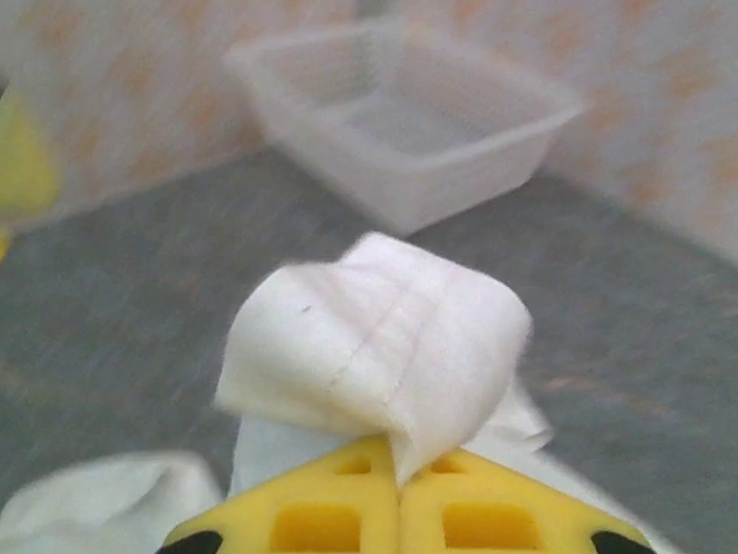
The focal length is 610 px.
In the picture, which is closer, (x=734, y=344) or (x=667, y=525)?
(x=667, y=525)

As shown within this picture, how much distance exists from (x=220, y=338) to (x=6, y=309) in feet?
0.575

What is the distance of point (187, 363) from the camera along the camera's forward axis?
46.1cm

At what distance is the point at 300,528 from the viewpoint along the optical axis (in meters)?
0.075

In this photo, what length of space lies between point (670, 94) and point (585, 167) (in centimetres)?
12.9

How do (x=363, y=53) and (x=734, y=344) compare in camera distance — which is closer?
(x=734, y=344)

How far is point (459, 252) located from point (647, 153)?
235 mm

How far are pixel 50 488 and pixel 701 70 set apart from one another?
2.024ft

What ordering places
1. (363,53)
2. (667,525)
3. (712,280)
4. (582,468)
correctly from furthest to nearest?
(363,53)
(712,280)
(582,468)
(667,525)

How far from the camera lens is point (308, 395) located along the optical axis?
87 mm

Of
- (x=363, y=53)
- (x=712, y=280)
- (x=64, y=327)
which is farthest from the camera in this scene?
(x=363, y=53)

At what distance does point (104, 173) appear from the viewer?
69.8cm

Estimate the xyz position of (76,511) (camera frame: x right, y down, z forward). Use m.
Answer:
(-0.166, 0.133, 0.361)

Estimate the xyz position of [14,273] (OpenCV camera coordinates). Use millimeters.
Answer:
(-303, -3, 532)

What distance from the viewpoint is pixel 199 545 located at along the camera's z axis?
6.5 centimetres

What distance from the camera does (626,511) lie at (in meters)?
0.378

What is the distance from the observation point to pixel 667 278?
22.03 inches

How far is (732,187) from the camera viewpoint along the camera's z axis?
1.840 feet

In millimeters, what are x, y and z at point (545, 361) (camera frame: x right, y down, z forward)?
(140, 67, 474)

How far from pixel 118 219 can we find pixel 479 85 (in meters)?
0.430

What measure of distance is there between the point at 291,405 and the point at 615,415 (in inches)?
15.81

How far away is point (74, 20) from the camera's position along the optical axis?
594 millimetres

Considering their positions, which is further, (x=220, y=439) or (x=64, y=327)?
(x=64, y=327)
